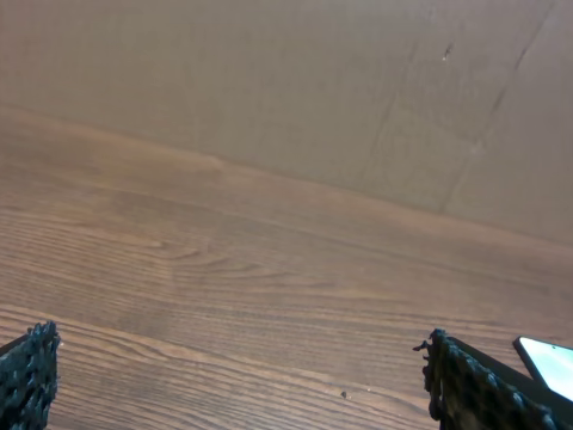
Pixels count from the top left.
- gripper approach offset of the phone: 188 mm.
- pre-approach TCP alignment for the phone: 291 mm right, 209 mm down.
